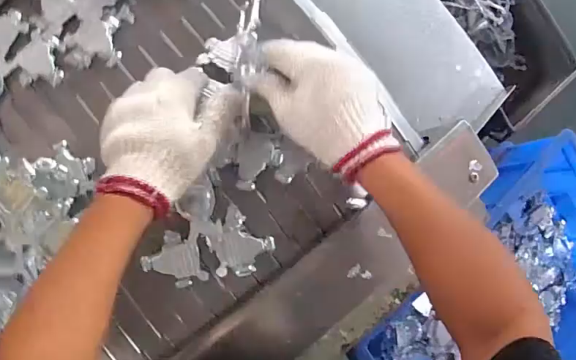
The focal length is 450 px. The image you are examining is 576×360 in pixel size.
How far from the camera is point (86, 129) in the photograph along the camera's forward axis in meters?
0.487

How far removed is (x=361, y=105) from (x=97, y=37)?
1.041ft

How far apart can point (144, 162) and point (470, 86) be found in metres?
0.738

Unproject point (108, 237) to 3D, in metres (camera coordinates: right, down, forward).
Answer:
(-0.149, 0.047, 0.349)

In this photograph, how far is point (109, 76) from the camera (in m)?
0.495

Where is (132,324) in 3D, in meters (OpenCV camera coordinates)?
(-0.181, 0.171, 0.487)

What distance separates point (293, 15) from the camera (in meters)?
0.543

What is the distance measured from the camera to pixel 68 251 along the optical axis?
12.97 inches

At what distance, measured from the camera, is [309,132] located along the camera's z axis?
1.340ft

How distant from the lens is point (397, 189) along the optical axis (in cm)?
38.2

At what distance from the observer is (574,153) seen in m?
0.653

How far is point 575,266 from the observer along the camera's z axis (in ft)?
2.589

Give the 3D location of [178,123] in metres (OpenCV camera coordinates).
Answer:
(-0.096, -0.051, 0.390)

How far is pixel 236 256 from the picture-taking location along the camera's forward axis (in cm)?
50.0

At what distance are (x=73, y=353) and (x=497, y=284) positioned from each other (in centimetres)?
34.1
